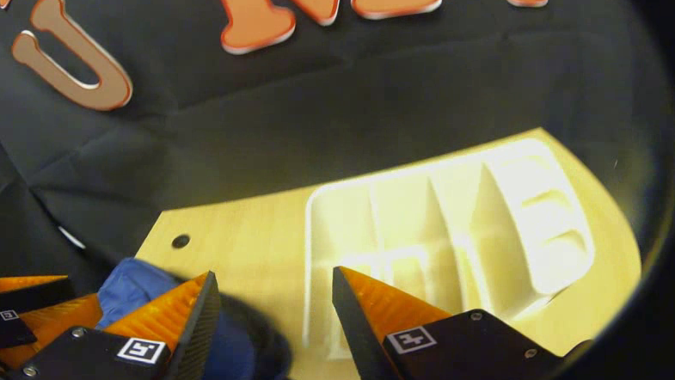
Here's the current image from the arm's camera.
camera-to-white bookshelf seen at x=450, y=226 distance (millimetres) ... 396
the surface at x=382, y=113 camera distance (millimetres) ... 478
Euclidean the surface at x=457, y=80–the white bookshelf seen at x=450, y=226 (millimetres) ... 282
